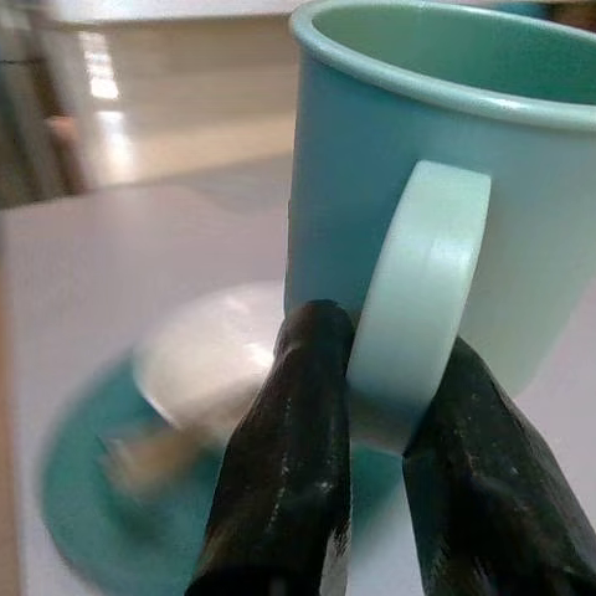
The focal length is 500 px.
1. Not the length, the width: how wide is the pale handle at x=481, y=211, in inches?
Close to 0.5 in.
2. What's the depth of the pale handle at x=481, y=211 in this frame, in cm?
Looks like 7.4 cm.
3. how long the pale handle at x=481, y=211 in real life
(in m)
Maybe 0.044 m.
